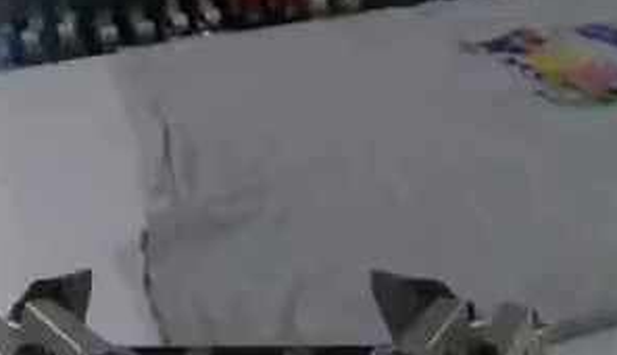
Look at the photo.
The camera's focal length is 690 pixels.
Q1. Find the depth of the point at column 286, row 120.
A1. approximately 45.2 centimetres

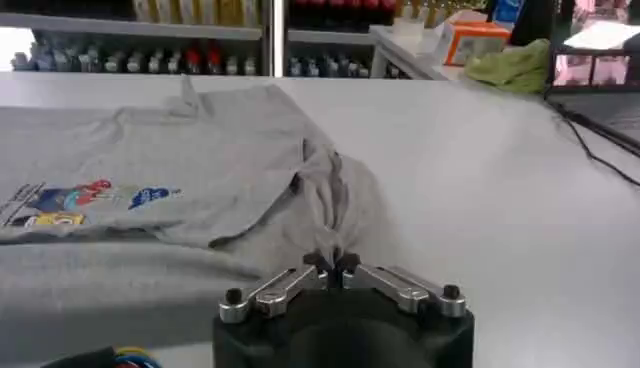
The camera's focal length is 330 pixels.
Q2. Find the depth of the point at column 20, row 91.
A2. approximately 46.7 centimetres

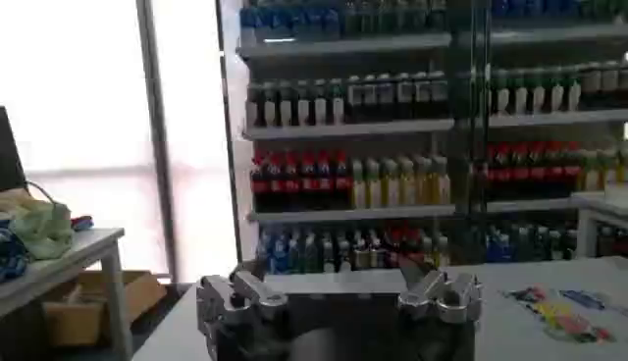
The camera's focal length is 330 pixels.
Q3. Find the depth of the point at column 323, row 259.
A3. approximately 143.5 centimetres

